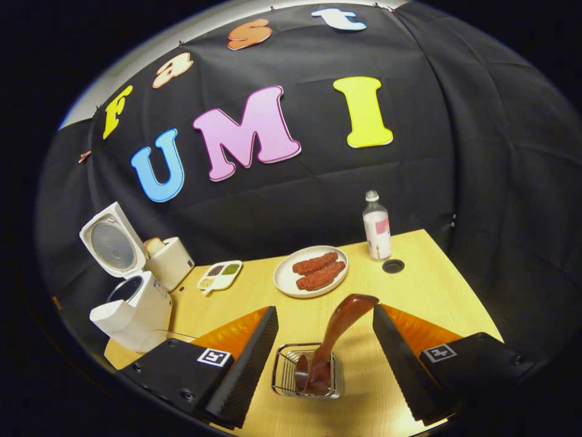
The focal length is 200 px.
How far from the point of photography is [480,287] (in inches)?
17.62

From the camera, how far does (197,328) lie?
0.385 metres

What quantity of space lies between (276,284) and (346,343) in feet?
0.804

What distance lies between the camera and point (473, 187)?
0.457 metres

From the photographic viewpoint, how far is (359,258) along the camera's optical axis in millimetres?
471

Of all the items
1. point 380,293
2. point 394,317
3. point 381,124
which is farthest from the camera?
point 381,124

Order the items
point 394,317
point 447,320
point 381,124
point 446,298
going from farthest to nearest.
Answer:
1. point 381,124
2. point 446,298
3. point 447,320
4. point 394,317

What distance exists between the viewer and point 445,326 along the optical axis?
0.185 m

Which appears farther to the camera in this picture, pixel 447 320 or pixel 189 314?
pixel 189 314

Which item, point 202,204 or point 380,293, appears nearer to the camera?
point 380,293

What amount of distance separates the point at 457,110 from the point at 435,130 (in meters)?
0.146

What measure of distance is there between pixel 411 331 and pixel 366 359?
8.30 inches

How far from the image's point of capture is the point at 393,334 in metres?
0.081

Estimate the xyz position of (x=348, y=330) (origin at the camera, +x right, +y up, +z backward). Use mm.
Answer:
(91, -221, -273)

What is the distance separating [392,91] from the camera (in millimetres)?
466

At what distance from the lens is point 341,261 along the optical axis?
18.12 inches

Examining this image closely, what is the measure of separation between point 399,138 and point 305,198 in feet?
1.327

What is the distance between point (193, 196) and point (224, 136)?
0.291 m

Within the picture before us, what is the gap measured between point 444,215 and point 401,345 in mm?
781

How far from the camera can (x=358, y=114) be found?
52.3 cm

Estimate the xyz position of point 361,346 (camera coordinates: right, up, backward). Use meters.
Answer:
(0.101, -0.232, -0.228)

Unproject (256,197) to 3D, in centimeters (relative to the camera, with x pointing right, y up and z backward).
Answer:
(-12.3, 8.4, -67.8)

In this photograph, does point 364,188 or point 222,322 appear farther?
point 364,188
